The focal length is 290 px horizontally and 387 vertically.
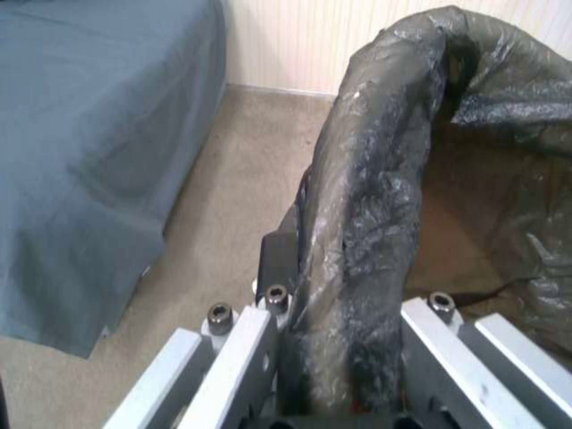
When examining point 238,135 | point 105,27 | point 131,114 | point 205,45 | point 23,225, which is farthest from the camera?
point 238,135

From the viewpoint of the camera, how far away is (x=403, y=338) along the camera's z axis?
0.089m

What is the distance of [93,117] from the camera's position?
405 millimetres

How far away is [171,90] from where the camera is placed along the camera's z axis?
1.823ft

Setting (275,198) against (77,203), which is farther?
(275,198)

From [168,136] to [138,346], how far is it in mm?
302

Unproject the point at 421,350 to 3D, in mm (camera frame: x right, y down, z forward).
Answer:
(38, 28, 80)

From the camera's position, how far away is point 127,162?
44.5 cm

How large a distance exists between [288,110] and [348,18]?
0.292m

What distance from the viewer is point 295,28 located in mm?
964

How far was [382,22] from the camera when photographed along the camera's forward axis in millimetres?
933

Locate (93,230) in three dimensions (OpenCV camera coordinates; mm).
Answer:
(-249, 14, 375)

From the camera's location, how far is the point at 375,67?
12.2 cm

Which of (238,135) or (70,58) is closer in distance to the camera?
(70,58)

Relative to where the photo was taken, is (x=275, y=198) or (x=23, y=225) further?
(x=275, y=198)

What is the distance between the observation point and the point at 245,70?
105.6 cm

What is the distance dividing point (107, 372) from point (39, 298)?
22.8cm

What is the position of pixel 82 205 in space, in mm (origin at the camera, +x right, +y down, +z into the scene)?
(-255, -10, 363)

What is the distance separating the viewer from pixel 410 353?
0.281ft

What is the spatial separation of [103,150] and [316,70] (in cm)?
79.4

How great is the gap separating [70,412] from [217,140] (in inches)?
24.27

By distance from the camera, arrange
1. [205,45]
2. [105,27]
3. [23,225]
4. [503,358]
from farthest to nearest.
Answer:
[205,45], [105,27], [23,225], [503,358]

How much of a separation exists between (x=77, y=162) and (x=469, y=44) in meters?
0.419
